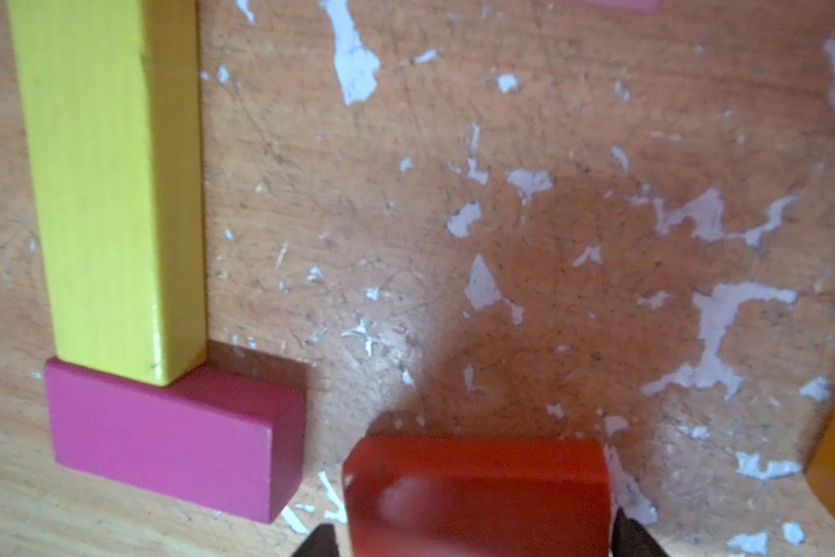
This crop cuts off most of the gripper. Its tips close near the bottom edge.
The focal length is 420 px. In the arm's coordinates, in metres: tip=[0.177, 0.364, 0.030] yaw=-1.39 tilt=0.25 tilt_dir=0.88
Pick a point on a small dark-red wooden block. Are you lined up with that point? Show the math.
Small dark-red wooden block: pixel (478, 511)
Where the gripper would land: (479, 546)
Error right in the image ≈ 0.001 m
Error up in the image ≈ 0.009 m
Image right, in the arm's axes = (cos(yaw), sin(yaw)) = (cos(-1.39), sin(-1.39)) = (0.180, -0.984)
Image up, in the arm's axes = (-sin(yaw), cos(yaw)) = (0.984, 0.180)
Move = error right × image right + error up × image up = 0.001 × (0.180, -0.984) + 0.009 × (0.984, 0.180) = (0.009, 0.001) m
New position = tip + move = (0.177, 0.364) + (0.009, 0.001) = (0.186, 0.365) m
Length of the move = √(0.009² + 0.001²) = 0.009 m
Lined up (within 0.02 m)? 0.009 < 0.02, so yes
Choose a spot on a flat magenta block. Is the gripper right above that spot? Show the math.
Flat magenta block: pixel (166, 440)
Where the gripper would land: (479, 546)
Error right in the image ≈ -0.076 m
Error up in the image ≈ 0.017 m
Image right, in the arm's axes = (cos(yaw), sin(yaw)) = (cos(-1.39), sin(-1.39)) = (0.180, -0.984)
Image up, in the arm's axes = (-sin(yaw), cos(yaw)) = (0.984, 0.180)
Move = error right × image right + error up × image up = -0.076 × (0.180, -0.984) + 0.017 × (0.984, 0.180) = (0.003, 0.078) m
New position = tip + move = (0.177, 0.364) + (0.003, 0.078) = (0.180, 0.442) m
Length of the move = √(0.003² + 0.078²) = 0.078 m
Lined up (within 0.02 m)? 0.078 ≥ 0.02, so no
